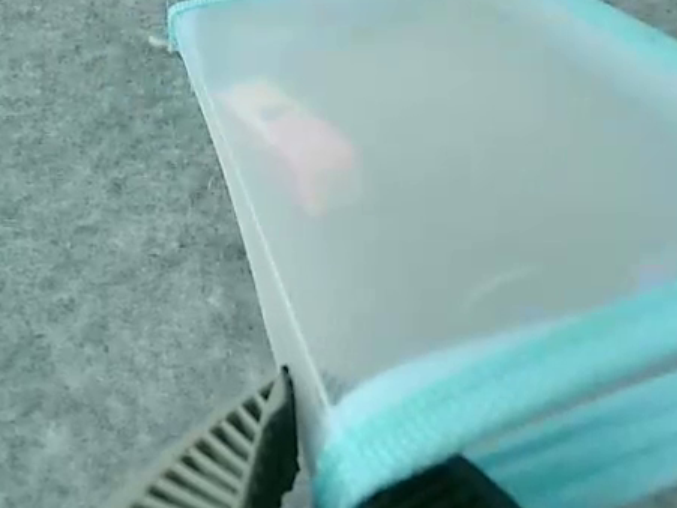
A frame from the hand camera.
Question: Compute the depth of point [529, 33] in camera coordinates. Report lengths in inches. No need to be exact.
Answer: 10 in

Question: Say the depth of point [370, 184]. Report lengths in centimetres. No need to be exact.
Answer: 20 cm

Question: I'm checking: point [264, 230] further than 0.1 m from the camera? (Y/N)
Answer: Y

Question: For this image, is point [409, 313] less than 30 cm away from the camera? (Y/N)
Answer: Y

